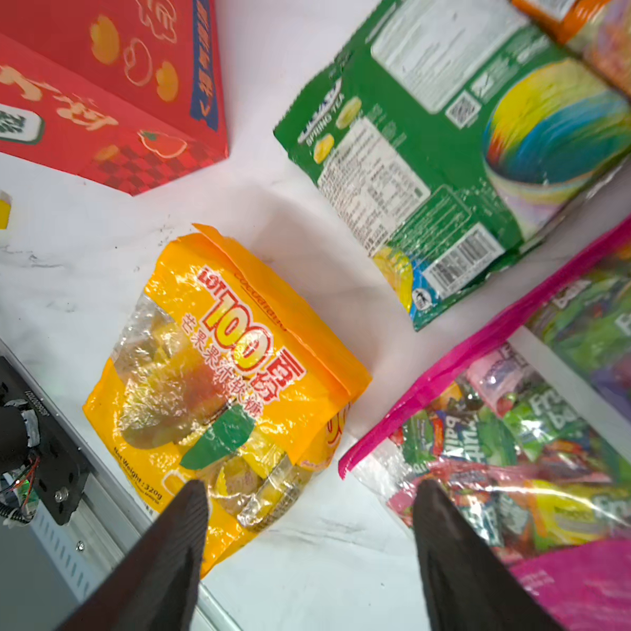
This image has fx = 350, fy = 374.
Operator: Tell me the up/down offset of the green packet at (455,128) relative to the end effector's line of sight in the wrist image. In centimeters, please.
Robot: up 8.2
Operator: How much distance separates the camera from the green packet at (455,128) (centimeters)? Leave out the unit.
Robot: 17.6
